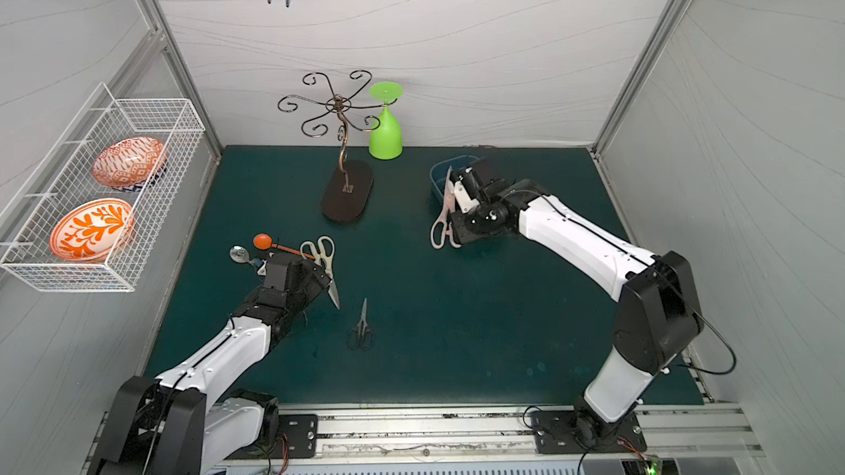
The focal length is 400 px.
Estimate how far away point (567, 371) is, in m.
0.835
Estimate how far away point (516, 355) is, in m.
0.866
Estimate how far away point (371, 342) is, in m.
0.859
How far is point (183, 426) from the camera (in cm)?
41.5
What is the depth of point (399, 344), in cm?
85.9
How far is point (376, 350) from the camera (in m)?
0.864
